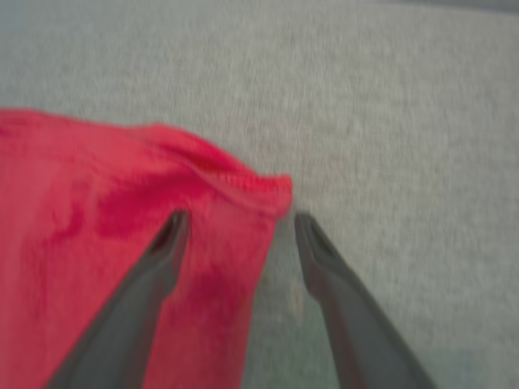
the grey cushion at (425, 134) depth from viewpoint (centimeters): 14
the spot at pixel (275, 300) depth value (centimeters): 12
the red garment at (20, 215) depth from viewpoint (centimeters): 12
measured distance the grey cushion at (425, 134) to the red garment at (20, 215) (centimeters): 20
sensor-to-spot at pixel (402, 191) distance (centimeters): 13
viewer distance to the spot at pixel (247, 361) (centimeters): 11
